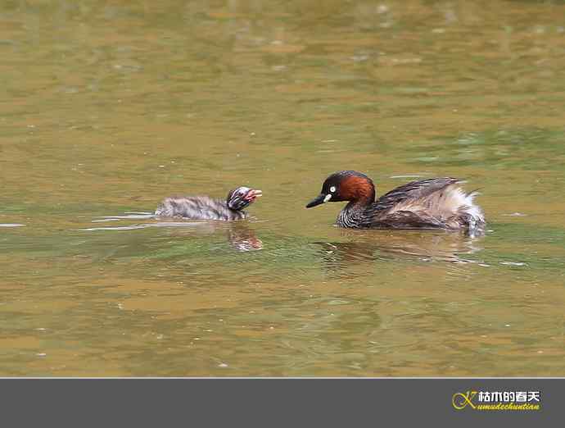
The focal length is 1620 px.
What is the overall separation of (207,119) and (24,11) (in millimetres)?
7634

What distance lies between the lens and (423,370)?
7793 millimetres

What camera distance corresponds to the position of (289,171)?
1309 centimetres

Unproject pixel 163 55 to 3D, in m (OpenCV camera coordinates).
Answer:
(-1.41, -1.87, 19.16)

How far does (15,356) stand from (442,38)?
13160mm

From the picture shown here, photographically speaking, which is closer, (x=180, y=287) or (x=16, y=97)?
(x=180, y=287)

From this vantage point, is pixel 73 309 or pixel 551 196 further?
pixel 551 196

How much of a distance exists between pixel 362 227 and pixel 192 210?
1244mm

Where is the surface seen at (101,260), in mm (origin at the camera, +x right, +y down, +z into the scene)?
(-1142, 293, 10242)

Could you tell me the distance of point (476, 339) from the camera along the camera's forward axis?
8.32 meters

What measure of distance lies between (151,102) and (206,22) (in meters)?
5.20

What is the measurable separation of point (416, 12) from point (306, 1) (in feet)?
5.84

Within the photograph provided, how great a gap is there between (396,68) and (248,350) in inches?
417

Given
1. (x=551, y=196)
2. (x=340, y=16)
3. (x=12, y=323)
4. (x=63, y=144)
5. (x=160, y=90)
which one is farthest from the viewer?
(x=340, y=16)

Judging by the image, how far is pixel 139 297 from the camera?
30.5 feet

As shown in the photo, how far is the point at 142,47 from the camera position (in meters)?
19.7

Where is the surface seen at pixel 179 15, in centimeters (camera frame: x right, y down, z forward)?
(-139, -268, 2195)

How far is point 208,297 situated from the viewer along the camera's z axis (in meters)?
9.25

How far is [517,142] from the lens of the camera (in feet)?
46.5

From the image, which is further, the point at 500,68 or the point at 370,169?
the point at 500,68

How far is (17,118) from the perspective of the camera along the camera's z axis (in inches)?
615

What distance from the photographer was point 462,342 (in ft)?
27.1

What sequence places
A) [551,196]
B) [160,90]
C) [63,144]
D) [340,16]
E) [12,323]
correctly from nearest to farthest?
1. [12,323]
2. [551,196]
3. [63,144]
4. [160,90]
5. [340,16]
